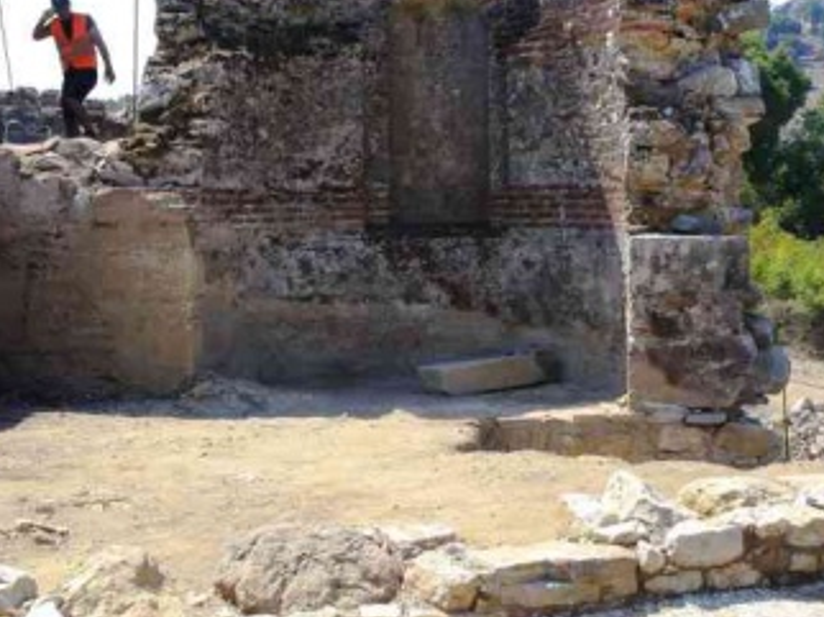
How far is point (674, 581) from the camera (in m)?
5.250
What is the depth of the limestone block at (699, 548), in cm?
528.5
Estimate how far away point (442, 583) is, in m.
4.926
